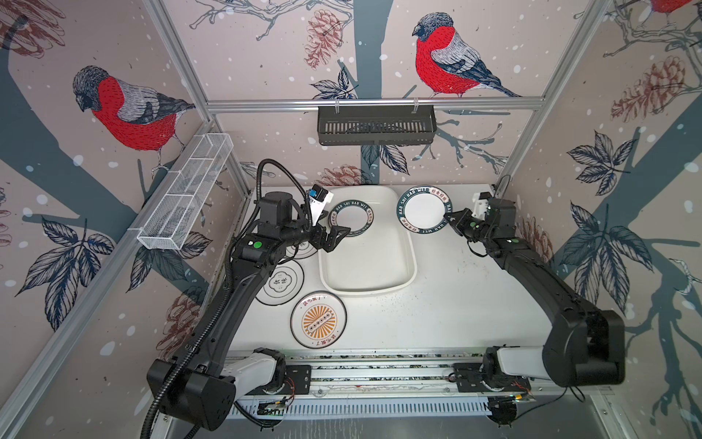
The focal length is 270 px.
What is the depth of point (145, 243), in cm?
65.2
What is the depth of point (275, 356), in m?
0.654
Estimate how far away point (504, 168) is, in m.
1.195
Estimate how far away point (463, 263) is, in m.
0.986
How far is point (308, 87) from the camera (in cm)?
92.3
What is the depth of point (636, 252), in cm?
63.2
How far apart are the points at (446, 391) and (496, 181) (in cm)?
91.3
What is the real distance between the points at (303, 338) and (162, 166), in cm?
66.1
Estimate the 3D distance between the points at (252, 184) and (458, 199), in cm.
95.6
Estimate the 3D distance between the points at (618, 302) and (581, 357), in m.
0.416
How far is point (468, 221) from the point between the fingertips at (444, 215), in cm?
11.1
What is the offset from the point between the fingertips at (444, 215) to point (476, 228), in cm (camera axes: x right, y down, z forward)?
4.5, 3.3, -13.3
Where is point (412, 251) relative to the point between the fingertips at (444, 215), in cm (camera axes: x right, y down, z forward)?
-9.4, 12.7, 5.6
